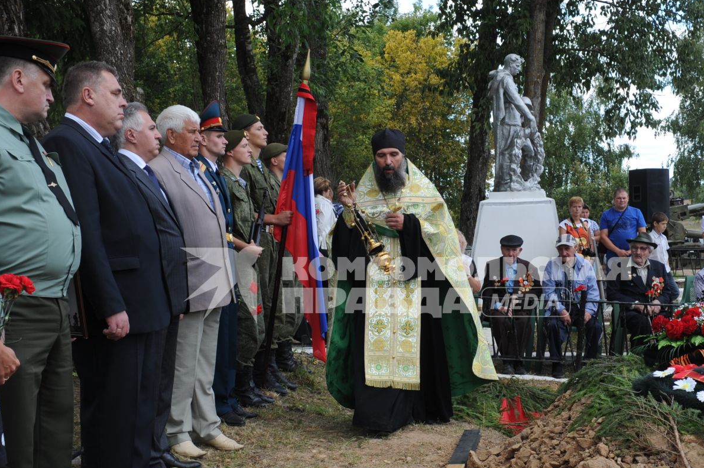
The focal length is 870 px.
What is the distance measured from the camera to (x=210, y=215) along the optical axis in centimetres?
570

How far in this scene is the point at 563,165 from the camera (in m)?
40.0

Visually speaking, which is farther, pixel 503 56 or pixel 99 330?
pixel 503 56

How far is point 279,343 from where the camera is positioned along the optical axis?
26.7 feet

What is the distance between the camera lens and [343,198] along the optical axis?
6.63 meters

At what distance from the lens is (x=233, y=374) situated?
22.3 feet

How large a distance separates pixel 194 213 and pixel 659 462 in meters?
3.15

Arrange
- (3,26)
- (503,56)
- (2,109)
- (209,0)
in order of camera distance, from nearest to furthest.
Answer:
(2,109) < (3,26) < (209,0) < (503,56)

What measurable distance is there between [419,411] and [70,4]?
6101mm

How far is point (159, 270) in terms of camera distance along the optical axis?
446cm

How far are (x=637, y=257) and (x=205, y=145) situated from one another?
4.74 meters

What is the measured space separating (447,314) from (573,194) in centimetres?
3688

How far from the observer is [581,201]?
11.2 m

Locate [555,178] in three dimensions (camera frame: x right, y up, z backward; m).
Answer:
(9.45, 2.59, -40.17)

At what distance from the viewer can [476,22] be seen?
20.4 meters

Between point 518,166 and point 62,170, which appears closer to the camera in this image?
point 62,170

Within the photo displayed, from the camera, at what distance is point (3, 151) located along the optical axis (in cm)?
349

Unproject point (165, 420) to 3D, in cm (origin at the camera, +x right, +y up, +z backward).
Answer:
(-112, -112, -524)

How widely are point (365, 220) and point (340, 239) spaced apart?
1.07ft

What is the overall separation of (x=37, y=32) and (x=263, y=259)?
13.6 ft

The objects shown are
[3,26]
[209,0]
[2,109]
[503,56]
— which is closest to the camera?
[2,109]

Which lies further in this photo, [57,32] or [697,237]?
[697,237]

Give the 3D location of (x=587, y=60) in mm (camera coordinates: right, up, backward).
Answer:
(5449, 4010, -20127)
